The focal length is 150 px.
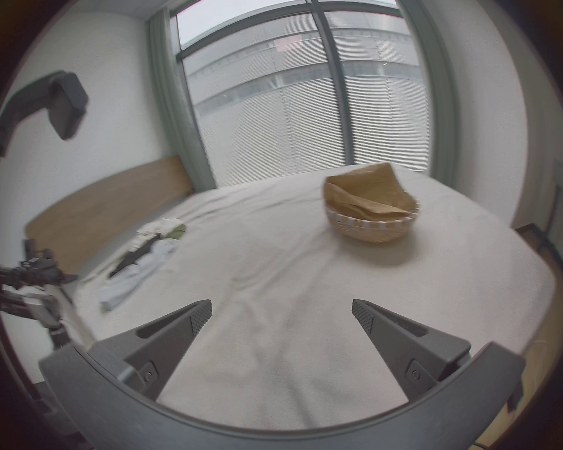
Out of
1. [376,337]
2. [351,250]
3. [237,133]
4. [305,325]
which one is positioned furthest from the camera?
[237,133]

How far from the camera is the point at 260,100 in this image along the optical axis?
111.6 centimetres

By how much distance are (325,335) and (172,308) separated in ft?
1.17

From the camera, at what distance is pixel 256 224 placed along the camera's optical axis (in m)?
0.57

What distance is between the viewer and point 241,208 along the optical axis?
763 mm

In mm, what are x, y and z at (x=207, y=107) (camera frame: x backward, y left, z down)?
(-1186, 731, -1172)

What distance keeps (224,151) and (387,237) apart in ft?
5.22

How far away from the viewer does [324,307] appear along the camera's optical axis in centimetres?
24.3

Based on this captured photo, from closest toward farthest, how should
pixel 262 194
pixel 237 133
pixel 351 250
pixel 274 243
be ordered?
pixel 351 250, pixel 274 243, pixel 262 194, pixel 237 133

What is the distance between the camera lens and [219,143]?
54.12 inches

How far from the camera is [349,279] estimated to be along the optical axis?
28.0 centimetres

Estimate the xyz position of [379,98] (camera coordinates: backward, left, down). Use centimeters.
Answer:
(-88.5, -81.6, -104.7)

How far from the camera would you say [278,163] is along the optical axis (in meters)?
1.41

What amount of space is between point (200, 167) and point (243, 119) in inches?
25.06

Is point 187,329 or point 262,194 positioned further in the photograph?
point 262,194

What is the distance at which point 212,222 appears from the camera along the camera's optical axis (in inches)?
27.52

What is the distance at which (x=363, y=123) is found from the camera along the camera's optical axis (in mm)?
1024

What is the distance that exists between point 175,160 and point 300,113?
1.28m

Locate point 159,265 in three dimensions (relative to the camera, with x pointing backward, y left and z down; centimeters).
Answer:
(-47.5, 46.3, 15.3)

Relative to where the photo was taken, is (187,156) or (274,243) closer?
(274,243)

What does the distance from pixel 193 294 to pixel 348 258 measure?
390 millimetres

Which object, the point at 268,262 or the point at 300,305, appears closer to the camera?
the point at 300,305

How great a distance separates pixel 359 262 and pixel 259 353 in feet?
0.87
